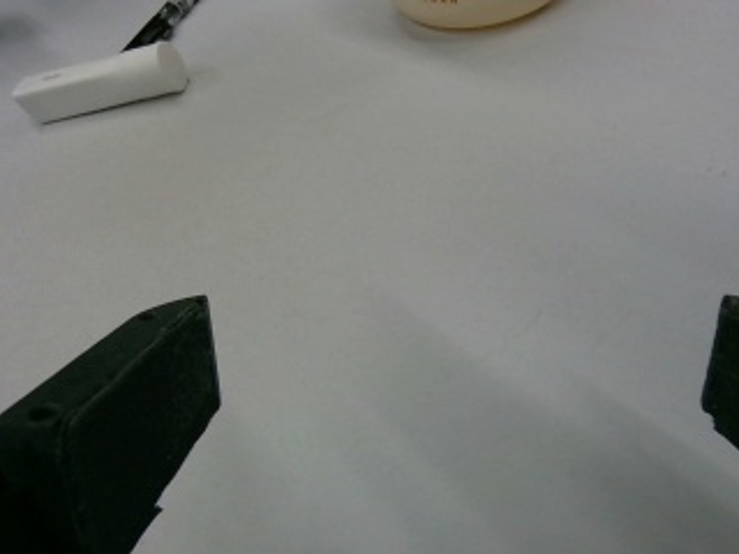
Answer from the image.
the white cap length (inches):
3.6
